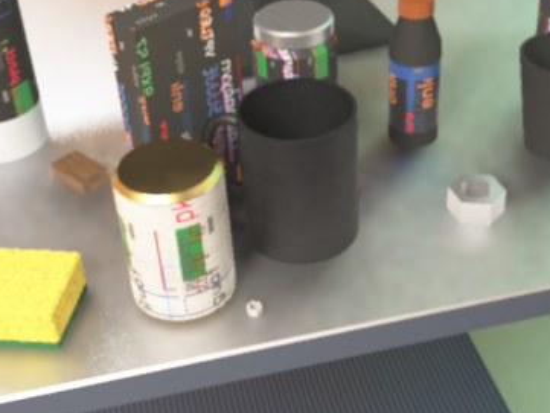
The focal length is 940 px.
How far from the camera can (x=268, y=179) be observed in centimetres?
66.4

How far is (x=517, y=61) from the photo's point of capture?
925 mm

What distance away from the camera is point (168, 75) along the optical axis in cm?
68.6

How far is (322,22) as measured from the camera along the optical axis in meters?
0.711

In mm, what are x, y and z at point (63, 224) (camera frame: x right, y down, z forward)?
(-170, 14, 761)

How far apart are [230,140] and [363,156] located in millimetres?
123

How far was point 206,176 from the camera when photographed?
613 mm

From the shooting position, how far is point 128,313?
676 millimetres

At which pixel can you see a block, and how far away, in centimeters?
(79,172), 79.2 centimeters

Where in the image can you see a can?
(175, 227)

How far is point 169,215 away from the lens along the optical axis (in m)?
0.604

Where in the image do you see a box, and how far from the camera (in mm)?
(179, 66), 690 mm

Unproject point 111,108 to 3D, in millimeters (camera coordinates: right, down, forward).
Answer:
(-156, -93, 898)

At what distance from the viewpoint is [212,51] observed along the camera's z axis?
70.6 cm
